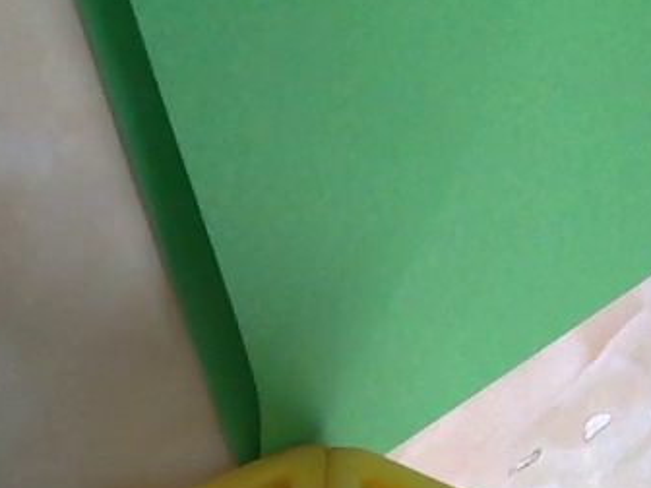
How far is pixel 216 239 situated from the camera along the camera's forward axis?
7.8cm

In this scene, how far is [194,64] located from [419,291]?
4.1cm

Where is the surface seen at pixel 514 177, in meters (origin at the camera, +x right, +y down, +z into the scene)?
(0.025, -0.009, 0.099)

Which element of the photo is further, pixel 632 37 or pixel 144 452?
pixel 632 37

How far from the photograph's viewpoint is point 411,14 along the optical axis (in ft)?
0.27

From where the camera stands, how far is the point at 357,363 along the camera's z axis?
94 millimetres

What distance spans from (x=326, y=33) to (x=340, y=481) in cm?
4.7

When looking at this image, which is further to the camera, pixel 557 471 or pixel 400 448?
pixel 557 471

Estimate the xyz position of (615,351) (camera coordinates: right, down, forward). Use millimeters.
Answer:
(46, 17, 123)

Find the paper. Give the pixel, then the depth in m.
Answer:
(429, 90), 0.088 m

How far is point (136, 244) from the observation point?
0.07 meters

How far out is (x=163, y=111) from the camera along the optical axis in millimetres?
72

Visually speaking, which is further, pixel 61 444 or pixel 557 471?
pixel 557 471

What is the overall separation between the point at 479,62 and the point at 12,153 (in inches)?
2.12

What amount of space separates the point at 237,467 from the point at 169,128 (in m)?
0.04

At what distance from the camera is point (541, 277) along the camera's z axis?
0.354 feet

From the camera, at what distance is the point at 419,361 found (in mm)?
100

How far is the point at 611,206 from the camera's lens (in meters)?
0.11
